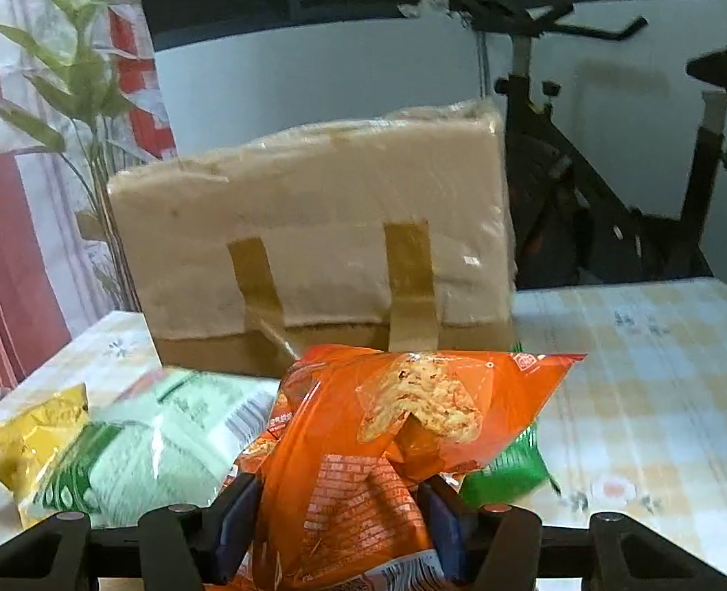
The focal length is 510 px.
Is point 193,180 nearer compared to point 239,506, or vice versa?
point 239,506

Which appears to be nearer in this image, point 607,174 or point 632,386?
point 632,386

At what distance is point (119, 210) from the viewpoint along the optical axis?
36.3 cm

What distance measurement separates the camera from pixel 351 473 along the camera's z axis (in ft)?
0.375

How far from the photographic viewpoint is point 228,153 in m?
0.321

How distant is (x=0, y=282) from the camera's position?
599mm

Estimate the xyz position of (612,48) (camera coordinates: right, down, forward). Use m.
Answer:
(0.720, -0.737, 1.246)

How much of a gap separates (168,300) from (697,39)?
138.3 cm

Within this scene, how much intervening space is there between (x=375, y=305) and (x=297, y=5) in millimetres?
1437

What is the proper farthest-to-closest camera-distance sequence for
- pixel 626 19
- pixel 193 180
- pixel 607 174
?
pixel 607 174
pixel 626 19
pixel 193 180

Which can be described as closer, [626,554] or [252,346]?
[626,554]

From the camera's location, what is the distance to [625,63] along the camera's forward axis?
1231mm

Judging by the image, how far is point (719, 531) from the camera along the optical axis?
22.5 cm

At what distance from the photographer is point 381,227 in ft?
1.044

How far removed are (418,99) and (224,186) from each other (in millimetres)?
1408

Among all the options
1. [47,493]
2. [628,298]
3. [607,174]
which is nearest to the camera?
[47,493]

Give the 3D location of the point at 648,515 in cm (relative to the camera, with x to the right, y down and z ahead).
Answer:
(17.4, 12.6, 25.4)

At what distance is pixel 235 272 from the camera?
35.8 centimetres

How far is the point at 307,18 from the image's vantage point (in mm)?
1428

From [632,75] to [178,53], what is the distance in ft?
4.023

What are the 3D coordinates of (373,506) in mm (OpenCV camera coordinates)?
(3, 48, 111)

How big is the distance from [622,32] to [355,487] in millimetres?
1489
